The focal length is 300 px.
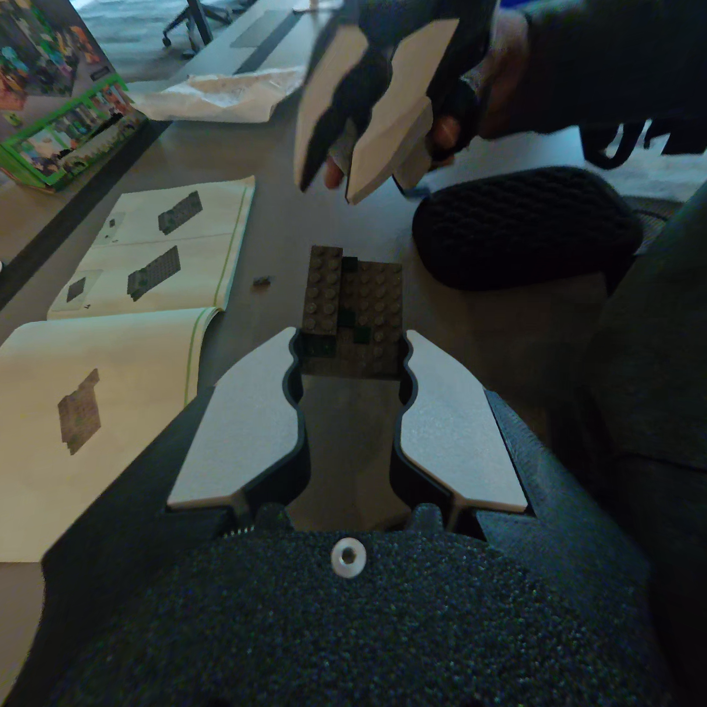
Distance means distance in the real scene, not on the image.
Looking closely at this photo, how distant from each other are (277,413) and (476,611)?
59mm

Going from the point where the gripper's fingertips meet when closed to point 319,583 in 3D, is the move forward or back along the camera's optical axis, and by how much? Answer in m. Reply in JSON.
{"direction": "back", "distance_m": 0.098}

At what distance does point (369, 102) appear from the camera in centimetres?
17.9

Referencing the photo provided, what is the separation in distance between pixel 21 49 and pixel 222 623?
618 millimetres

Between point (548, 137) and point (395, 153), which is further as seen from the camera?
point (548, 137)

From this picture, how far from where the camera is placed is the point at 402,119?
0.139 meters

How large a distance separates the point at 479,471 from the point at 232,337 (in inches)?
9.33

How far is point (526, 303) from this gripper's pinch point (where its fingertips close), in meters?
0.179

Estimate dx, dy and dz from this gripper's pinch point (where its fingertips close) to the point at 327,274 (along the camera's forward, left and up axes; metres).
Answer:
(0.005, 0.011, 0.030)

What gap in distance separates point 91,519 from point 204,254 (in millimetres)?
304

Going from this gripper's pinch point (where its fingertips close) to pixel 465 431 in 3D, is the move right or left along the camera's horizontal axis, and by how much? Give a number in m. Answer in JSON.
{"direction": "right", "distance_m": 0.031}

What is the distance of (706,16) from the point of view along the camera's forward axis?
190 millimetres

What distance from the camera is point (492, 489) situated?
0.211 feet

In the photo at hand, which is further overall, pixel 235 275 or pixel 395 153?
pixel 235 275

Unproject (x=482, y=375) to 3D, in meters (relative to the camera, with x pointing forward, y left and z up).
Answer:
(0.220, -0.096, -0.016)

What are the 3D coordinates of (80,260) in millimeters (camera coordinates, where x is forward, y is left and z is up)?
(330, 304, 104)

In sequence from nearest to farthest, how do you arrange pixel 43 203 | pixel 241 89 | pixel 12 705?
pixel 12 705 < pixel 43 203 < pixel 241 89

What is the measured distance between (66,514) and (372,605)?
26.2 cm

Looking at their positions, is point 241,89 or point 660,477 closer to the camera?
point 660,477

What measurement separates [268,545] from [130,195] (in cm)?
48.1

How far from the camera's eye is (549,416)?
20.2 cm

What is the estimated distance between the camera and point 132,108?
450mm

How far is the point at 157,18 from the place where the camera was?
313.7 centimetres

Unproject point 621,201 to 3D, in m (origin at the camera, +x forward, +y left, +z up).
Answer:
(0.260, -0.234, 0.133)

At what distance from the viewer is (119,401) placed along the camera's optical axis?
0.226 m

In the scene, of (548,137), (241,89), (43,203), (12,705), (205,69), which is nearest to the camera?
(12,705)

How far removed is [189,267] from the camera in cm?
30.1
